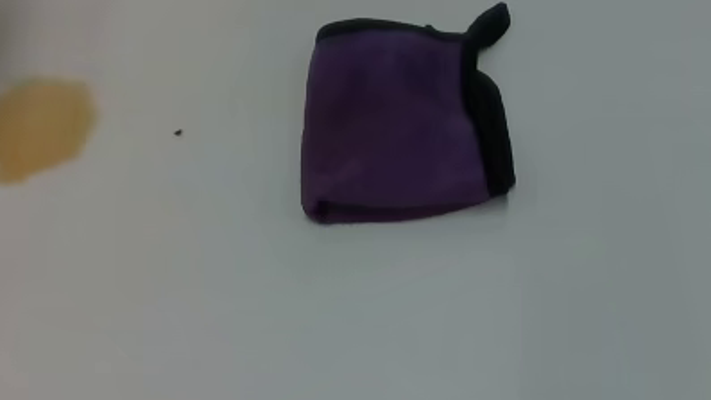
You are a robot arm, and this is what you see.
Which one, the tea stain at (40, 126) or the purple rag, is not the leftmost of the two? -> The purple rag.
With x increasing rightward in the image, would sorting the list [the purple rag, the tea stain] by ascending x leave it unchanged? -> No.
